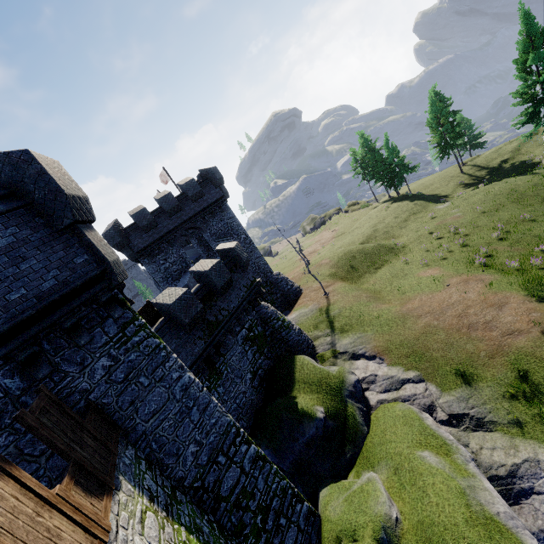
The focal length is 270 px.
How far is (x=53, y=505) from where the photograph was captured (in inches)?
150

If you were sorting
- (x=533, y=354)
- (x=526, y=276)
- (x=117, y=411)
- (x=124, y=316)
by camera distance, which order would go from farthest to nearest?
1. (x=526, y=276)
2. (x=533, y=354)
3. (x=124, y=316)
4. (x=117, y=411)

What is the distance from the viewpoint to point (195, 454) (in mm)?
8125

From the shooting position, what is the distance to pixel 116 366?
7.24 m

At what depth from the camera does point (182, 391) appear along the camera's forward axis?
8359 mm

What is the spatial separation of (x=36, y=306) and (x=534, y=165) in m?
48.6

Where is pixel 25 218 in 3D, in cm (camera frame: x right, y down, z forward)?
(-570, -125, 630)

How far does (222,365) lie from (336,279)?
1679 centimetres

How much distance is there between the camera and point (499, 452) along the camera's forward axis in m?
10.8

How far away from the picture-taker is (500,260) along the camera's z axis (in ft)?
65.7

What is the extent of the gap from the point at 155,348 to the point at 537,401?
1485 cm

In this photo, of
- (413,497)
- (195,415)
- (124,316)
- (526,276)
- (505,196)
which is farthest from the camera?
(505,196)

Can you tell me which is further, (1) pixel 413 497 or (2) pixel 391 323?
(2) pixel 391 323

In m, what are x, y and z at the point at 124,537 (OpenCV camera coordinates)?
(-2.46, 4.43, 4.54)

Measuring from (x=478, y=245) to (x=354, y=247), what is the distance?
1209 cm

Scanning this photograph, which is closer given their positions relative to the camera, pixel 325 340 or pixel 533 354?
pixel 533 354

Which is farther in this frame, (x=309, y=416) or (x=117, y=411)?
(x=309, y=416)

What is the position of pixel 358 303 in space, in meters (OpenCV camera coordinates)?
(7.09, 2.62, 22.36)

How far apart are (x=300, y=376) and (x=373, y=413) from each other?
14.7 feet

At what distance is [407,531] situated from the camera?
8.55 metres

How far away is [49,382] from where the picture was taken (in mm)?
6156

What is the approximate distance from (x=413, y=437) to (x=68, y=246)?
14.2 m

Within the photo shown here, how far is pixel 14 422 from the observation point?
559cm
